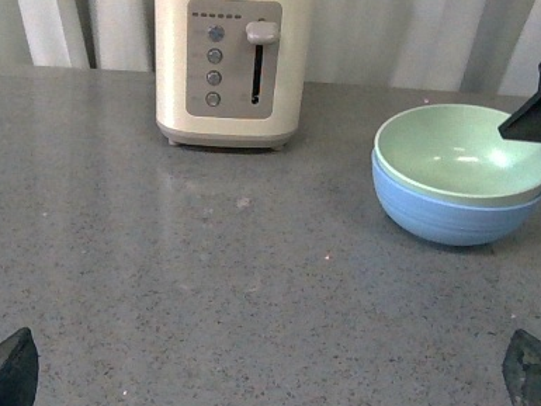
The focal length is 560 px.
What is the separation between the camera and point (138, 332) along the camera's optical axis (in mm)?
347

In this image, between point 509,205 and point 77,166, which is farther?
point 77,166

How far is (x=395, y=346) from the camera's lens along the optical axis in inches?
14.20

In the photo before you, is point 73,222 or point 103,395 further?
point 73,222

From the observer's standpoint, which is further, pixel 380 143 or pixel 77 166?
pixel 77 166

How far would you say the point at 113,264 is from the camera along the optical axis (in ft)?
1.326

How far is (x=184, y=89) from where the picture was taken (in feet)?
1.758

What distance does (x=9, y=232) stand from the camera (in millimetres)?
427

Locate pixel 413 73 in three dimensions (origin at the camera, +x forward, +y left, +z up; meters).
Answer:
(0.800, -0.194, 0.176)

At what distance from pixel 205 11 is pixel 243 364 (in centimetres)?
31.6

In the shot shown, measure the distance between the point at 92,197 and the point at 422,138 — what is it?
0.298 m

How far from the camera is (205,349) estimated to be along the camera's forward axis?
0.340 metres

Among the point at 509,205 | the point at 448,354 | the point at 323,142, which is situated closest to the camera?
the point at 448,354

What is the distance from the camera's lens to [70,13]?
2.472 ft

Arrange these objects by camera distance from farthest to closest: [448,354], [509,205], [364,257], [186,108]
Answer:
1. [186,108]
2. [364,257]
3. [509,205]
4. [448,354]

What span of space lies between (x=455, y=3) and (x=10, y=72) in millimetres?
601

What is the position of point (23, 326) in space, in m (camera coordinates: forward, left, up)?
(0.340, 0.158, -0.079)

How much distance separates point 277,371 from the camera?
331 millimetres

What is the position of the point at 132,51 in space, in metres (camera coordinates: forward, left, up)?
(0.781, 0.193, 0.212)

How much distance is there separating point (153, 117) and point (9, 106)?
0.179 meters

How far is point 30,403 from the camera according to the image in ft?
0.301

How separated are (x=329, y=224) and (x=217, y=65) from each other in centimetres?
18.1

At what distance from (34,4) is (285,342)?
0.621 metres
